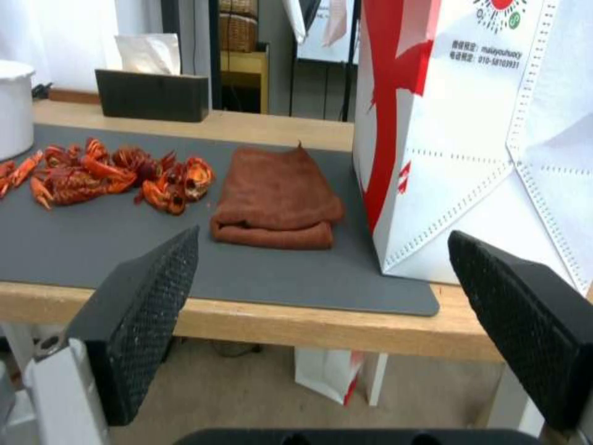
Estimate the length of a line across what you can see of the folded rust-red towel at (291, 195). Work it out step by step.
Physical size ≈ 15.5 cm
Endpoints: (222, 189), (341, 200)
Size in pixels = sqrt((341 - 222)^2 + (200 - 189)^2) = 120 px
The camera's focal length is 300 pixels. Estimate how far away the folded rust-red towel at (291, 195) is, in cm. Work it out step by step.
Depth = focal length * physical size / size in pixels = 300 * 15.5 / 120 = 38.8 cm
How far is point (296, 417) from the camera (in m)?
1.05
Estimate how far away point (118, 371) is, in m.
0.07
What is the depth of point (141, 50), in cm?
67.8
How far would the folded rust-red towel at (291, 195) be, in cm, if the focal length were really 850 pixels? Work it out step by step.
Depth = focal length * physical size / size in pixels = 850 * 15.5 / 120 = 109.8 cm
